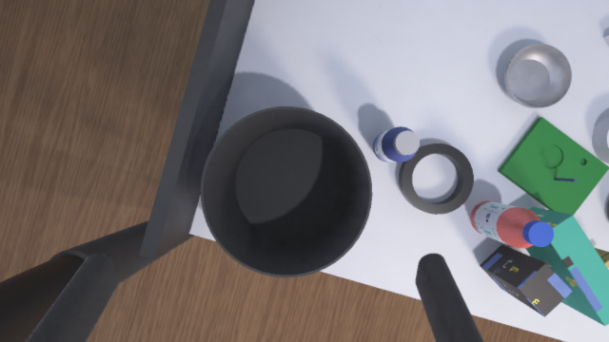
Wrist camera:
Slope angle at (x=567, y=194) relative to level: 0 deg
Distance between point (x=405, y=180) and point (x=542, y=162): 8.4 inches
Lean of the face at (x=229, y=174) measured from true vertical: 6 deg
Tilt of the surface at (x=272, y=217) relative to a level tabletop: 0 deg
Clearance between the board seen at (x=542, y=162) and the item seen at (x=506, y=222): 1.6 inches
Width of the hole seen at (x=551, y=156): 1.4 inches
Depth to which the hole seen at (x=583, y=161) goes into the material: 0.2 inches
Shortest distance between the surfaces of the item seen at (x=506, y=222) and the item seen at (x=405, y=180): 1.0 inches
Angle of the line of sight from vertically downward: 1 deg
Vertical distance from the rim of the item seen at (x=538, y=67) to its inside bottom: 1.0 inches
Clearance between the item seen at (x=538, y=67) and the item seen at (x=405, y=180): 4.3 inches
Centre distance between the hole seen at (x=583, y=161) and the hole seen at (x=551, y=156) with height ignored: 1.9 inches
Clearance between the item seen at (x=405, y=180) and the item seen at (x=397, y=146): 0.3 inches
